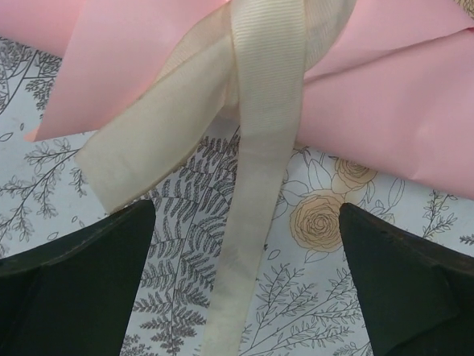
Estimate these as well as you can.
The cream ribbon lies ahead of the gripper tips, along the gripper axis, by 13 mm.
